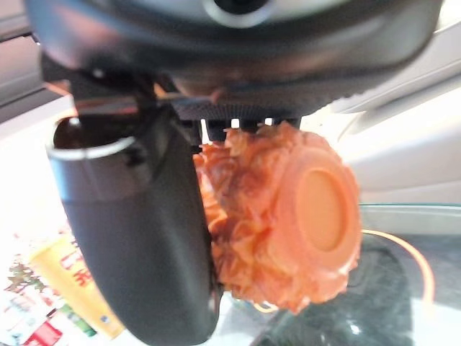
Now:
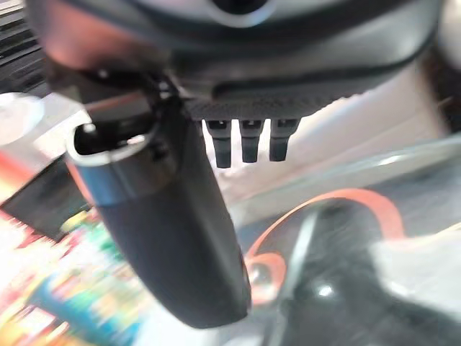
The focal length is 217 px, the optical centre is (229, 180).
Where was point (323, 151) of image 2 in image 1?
[385, 178]
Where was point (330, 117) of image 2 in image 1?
[404, 143]
